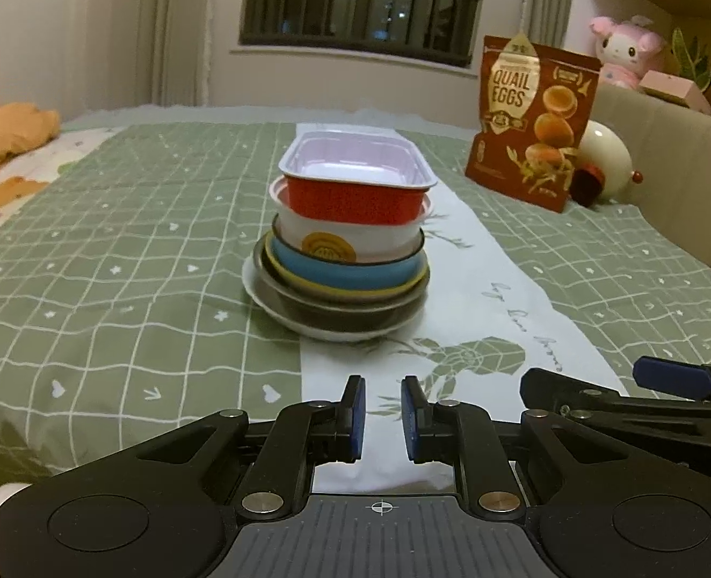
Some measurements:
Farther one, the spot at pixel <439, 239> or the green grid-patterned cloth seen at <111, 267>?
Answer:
The more distant is the spot at pixel <439, 239>.
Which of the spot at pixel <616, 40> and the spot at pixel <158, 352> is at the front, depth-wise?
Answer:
The spot at pixel <158, 352>, I think.
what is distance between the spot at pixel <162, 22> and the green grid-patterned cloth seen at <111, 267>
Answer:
Somewhere around 2164 mm.
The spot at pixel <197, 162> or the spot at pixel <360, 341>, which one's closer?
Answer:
Going with the spot at pixel <360, 341>.
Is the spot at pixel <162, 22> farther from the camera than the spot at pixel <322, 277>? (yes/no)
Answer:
yes
